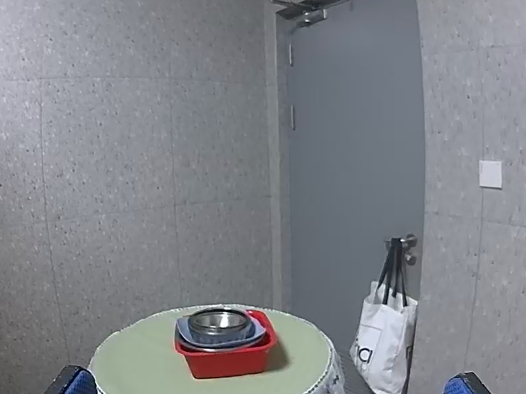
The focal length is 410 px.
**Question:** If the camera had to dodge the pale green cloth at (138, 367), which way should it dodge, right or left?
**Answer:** Right

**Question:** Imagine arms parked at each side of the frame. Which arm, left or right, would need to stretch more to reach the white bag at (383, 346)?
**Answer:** Left

